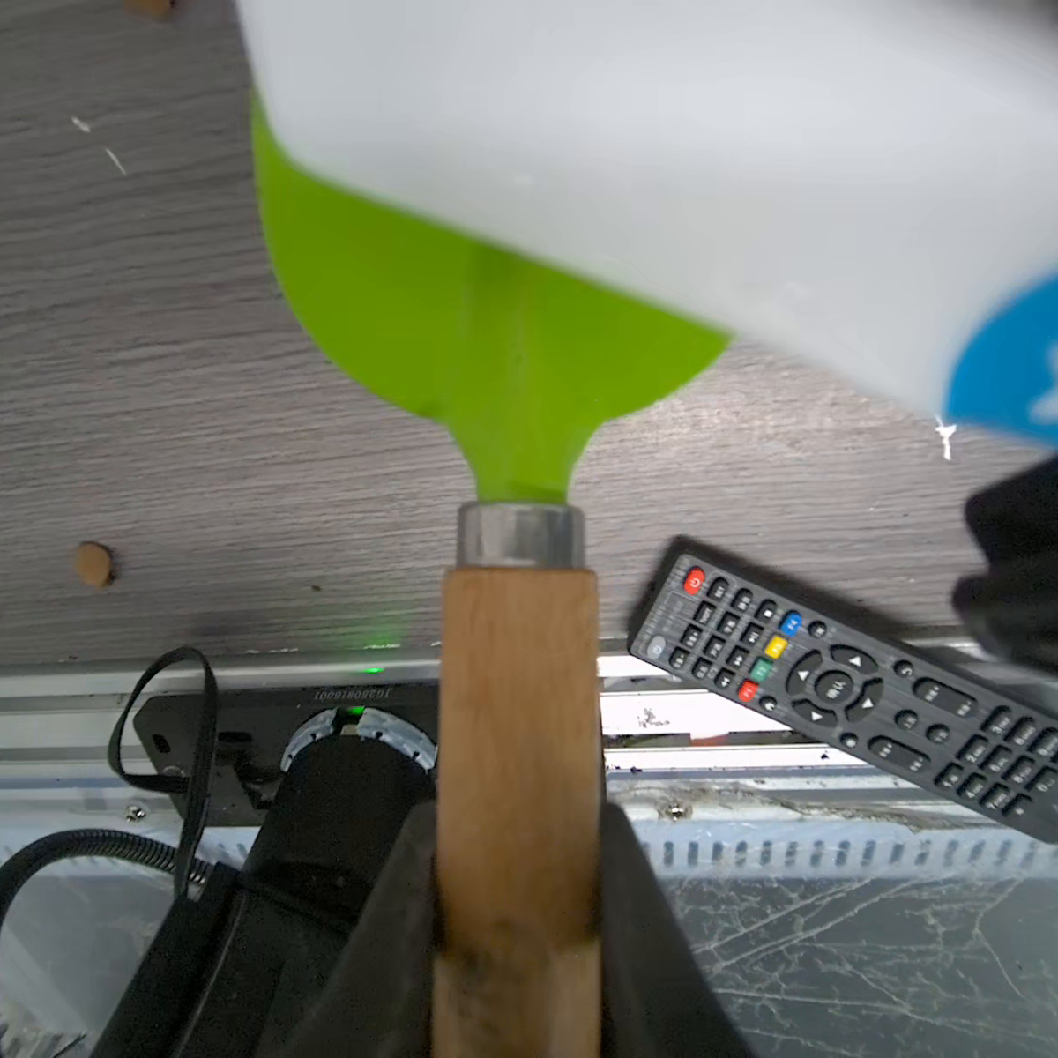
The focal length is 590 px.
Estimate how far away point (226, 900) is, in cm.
17.6
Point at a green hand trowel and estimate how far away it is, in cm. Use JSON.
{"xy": [475, 361], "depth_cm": 8.1}
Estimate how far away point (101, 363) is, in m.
0.189
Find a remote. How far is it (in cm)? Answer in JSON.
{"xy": [728, 626], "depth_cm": 20.1}
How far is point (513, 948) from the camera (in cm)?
7.0
